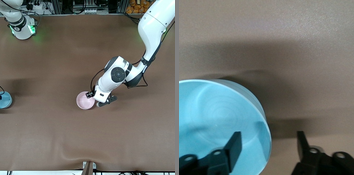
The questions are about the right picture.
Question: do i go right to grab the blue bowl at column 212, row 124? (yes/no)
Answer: no

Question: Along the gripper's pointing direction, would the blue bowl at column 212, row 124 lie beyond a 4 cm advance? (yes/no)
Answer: no

